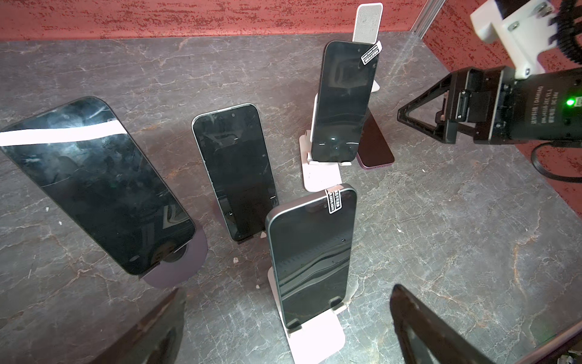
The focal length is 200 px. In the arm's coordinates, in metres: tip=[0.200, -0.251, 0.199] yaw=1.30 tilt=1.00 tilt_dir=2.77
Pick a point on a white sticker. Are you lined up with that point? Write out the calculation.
White sticker: pixel (371, 53)
Going straight down, the gripper lands at: (266, 303)
Gap right in the picture ~ 0.108 m
Gap up in the picture ~ 0.249 m
Picture right, in the arm's axes = (cos(yaw), sin(yaw)) = (cos(1.30), sin(1.30)) = (0.267, 0.964)
Picture up, in the arm's axes = (-sin(yaw), cos(yaw)) = (-0.964, 0.267)
Move = gap right * picture right + gap up * picture up = 0.108 * (0.267, 0.964) + 0.249 * (-0.964, 0.267) = (-0.211, 0.171) m
Goal = tip + move = (0.200, -0.251) + (-0.211, 0.171) = (-0.011, -0.080) m
Length of the move = sqrt((-0.211)**2 + 0.171**2) = 0.272 m
Lined up (within 0.02 m)? 0.272 >= 0.02, so no
